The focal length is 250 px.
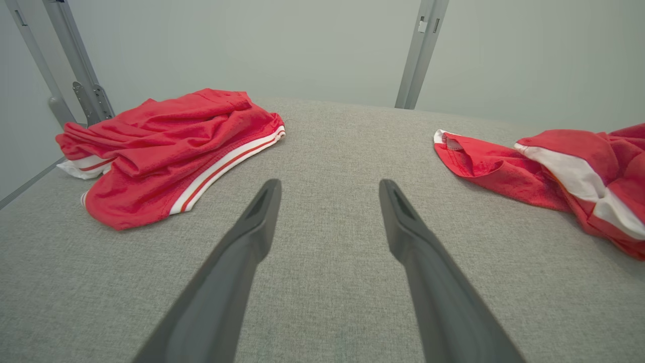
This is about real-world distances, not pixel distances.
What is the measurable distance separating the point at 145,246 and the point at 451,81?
2.592ft

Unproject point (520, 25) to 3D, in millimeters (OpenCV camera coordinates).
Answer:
(507, -386, 598)

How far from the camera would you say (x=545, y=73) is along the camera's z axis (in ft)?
2.215

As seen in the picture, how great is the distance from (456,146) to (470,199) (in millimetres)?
84

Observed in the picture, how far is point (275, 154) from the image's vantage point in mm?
286

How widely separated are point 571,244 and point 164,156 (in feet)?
1.229

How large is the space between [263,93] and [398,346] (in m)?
0.695

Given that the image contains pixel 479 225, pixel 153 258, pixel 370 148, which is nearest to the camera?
pixel 153 258

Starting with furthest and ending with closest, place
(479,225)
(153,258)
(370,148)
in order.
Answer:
1. (370,148)
2. (479,225)
3. (153,258)

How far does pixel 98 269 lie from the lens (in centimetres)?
17.2

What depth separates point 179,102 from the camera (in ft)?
0.922

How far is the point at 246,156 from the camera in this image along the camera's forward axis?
0.271 meters

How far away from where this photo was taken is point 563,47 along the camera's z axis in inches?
24.71

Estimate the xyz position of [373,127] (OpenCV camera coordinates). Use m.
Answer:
(0.076, -0.072, 0.360)

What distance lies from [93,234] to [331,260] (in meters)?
0.192

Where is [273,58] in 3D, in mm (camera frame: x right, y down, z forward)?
(-128, -317, 653)

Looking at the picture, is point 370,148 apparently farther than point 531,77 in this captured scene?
No

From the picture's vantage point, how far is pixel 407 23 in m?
0.599

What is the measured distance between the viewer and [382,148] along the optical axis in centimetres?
31.3

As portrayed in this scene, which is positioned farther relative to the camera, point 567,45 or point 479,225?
point 567,45

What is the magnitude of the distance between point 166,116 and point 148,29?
0.548m

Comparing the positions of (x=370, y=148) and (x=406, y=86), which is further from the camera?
(x=406, y=86)

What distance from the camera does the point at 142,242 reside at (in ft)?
0.625
